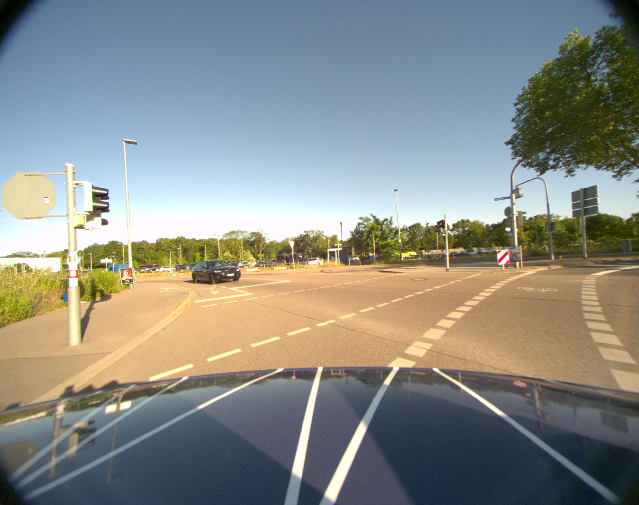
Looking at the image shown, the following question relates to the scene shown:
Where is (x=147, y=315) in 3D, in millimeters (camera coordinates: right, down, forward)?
(-5188, 1811, 6709)

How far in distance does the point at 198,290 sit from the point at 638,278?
64.7 ft

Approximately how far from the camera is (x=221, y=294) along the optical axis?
10.9 m

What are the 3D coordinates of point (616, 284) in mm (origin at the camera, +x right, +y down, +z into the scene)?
(10030, 1002, 7616)

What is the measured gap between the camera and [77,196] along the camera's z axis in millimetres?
4263

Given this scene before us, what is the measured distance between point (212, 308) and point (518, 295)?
982 cm

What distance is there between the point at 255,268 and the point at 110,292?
2002cm

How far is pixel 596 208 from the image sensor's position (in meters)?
14.2

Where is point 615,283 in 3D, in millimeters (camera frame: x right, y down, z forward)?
(10311, 992, 7845)

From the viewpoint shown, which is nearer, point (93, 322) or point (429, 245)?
point (93, 322)

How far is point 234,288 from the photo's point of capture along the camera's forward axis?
41.9 ft

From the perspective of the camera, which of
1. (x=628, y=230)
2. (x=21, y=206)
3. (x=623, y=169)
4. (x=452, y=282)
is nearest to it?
(x=21, y=206)

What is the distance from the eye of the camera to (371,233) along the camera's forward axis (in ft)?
99.6

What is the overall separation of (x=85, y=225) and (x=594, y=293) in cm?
1292

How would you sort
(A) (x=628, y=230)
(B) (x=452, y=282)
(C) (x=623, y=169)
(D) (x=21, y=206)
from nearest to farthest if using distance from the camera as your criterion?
1. (D) (x=21, y=206)
2. (B) (x=452, y=282)
3. (C) (x=623, y=169)
4. (A) (x=628, y=230)

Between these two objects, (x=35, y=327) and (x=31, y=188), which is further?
(x=35, y=327)

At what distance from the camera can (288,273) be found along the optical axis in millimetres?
23095

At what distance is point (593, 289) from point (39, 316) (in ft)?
56.3

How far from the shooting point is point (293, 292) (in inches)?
391

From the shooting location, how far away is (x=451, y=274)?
12816mm

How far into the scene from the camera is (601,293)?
6573 mm

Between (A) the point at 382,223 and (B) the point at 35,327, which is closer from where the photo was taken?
(B) the point at 35,327

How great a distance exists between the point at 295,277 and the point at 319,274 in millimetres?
2245
